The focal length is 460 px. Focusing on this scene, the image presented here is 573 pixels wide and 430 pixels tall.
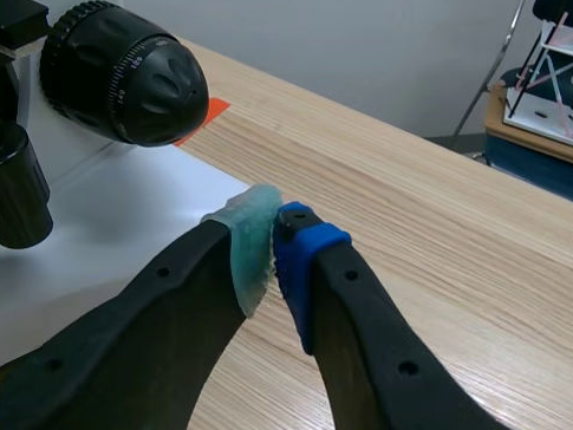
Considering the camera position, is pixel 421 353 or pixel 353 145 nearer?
pixel 421 353

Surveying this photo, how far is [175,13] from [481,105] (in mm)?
811

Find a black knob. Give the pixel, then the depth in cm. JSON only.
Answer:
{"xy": [124, 76], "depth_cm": 18.4}

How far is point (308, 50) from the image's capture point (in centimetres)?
123.9

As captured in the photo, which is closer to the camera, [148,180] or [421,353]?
[421,353]

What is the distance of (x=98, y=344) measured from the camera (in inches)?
2.83

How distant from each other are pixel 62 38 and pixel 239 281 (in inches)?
5.42

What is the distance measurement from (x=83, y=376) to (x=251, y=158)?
309 millimetres

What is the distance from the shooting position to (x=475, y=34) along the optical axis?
1152 millimetres

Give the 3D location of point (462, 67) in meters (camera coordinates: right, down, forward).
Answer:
(0.478, -0.400, 1.220)

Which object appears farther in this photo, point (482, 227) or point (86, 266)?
point (482, 227)

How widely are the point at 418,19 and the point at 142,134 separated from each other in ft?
3.760

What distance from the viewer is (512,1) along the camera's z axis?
1.073m

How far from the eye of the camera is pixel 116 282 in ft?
0.767

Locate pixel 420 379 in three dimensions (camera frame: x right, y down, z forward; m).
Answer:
(0.019, 0.023, 0.064)

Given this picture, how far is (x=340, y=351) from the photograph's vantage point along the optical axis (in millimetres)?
83

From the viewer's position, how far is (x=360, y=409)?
70mm

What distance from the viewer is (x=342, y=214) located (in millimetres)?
338
